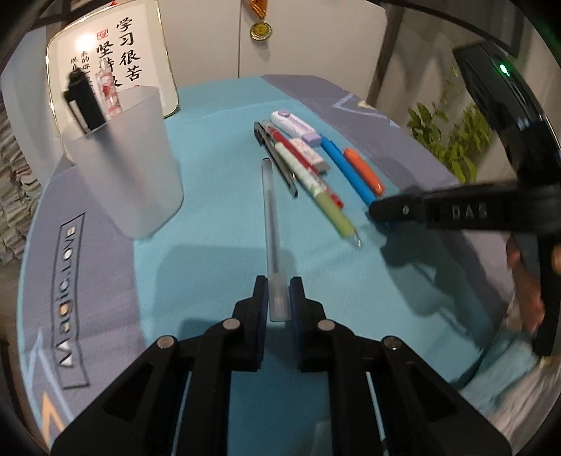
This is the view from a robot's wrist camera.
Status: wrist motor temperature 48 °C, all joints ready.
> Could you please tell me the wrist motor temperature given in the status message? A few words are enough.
48 °C
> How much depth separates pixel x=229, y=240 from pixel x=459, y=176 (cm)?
29.2 cm
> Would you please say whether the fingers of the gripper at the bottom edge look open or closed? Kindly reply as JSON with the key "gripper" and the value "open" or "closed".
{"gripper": "closed"}
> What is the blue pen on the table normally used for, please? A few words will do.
Writing or drawing
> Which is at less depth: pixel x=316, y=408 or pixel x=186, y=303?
pixel x=316, y=408
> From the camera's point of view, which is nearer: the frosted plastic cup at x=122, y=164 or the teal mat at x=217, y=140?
the frosted plastic cup
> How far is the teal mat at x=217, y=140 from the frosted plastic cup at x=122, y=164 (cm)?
14.3 cm
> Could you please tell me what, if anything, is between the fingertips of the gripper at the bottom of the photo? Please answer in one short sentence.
The end of a slim grey stick-like object is between the fingertips.
